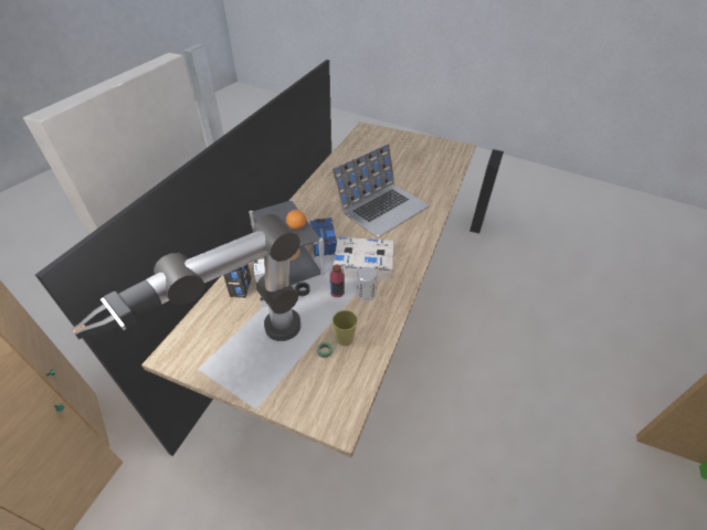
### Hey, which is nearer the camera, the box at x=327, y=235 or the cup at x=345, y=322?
The cup

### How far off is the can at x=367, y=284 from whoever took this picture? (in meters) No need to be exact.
1.4 metres

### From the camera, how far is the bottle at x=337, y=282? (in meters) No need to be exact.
1.5 metres

